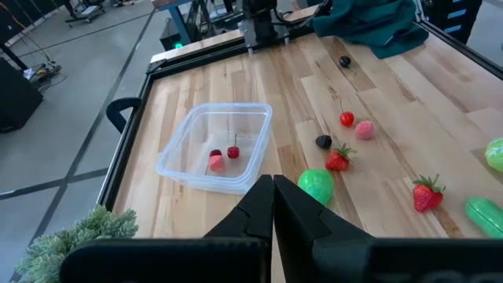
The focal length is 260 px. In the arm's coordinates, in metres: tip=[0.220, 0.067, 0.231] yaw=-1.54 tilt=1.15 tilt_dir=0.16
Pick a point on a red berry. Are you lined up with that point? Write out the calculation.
Red berry: pixel (233, 150)
Going straight down, the gripper lands: below the image
Gap right in the image ≈ -0.112 m
Gap up in the image ≈ 0.255 m
Image right, in the arm's axes = (cos(yaw), sin(yaw)) = (cos(-1.54), sin(-1.54)) = (0.031, -1.000)
Image up, in the arm's axes = (-sin(yaw), cos(yaw)) = (1.000, 0.031)
Move = gap right * image right + gap up * image up = -0.112 * (0.031, -1.000) + 0.255 * (1.000, 0.031) = (0.252, 0.120) m
New position = tip + move = (0.220, 0.067) + (0.252, 0.120) = (0.472, 0.187) m
Distance to move = sqrt(0.252^2 + 0.120^2) = 0.279 m
Lined up (within 0.02 m)? 0.279 >= 0.02, so no
